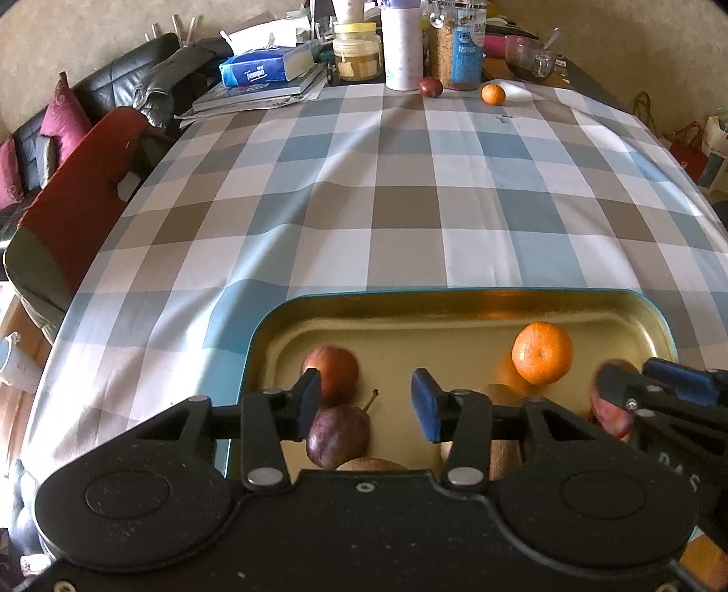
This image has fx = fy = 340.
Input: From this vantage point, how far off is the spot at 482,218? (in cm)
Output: 30.2
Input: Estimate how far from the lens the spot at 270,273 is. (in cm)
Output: 27.8
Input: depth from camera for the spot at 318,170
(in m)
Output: 0.365
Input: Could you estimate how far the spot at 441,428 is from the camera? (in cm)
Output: 9.8
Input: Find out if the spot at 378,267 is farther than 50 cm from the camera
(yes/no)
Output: no
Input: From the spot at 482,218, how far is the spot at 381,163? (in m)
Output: 0.136
